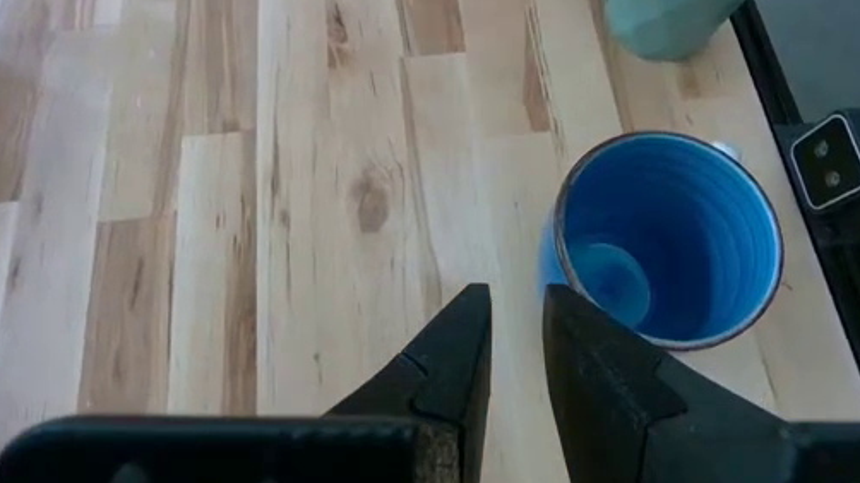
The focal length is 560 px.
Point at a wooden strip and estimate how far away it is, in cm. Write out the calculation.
Position in the image: (213, 351)
Opposite edges: (175, 274), (254, 274)
Size in the image = 254 - 175 = 79 px
True size: about 4.2 cm
Depth = focal length * true size / size in the image = 560 * 4.2 / 79 = 29.8 cm
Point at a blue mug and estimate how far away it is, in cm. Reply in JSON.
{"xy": [662, 237], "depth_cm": 27.8}
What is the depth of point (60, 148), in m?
0.322
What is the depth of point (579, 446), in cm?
8.3
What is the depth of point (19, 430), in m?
0.267
